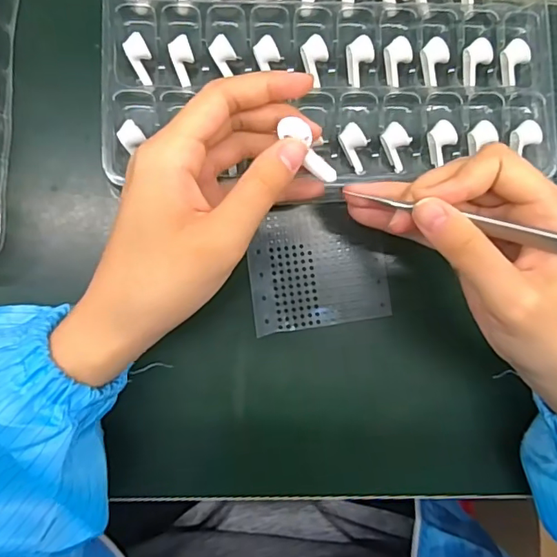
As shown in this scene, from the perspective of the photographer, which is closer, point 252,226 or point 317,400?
point 252,226

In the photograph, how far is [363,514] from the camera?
48.6 centimetres

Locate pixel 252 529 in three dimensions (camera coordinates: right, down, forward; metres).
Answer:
(-0.021, 0.200, 0.460)

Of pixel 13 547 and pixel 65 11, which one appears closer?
pixel 13 547

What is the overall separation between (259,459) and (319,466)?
34mm

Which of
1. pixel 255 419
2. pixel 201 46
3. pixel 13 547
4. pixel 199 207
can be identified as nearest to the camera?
pixel 199 207

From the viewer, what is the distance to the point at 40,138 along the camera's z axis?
0.951 ft

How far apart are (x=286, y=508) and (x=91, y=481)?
0.27 metres

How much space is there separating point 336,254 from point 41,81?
0.20 meters

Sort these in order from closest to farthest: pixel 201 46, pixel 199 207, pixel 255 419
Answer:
pixel 199 207 → pixel 201 46 → pixel 255 419

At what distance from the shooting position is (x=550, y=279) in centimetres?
21.3

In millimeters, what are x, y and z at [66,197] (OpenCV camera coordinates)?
(-121, -48, 293)

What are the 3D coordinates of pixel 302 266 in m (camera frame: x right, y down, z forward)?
(0.014, -0.009, 0.303)

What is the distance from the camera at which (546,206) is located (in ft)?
0.69

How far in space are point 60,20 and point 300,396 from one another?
0.26 m

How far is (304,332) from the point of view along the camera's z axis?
30.6cm

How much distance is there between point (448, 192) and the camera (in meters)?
0.21

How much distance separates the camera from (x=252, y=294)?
29.9cm

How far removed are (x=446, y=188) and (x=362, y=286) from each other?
0.10 m

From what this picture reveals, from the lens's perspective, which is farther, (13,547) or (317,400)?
(317,400)

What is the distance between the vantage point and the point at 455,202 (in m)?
0.22

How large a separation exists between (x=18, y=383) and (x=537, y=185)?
224 mm

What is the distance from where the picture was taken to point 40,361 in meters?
0.21
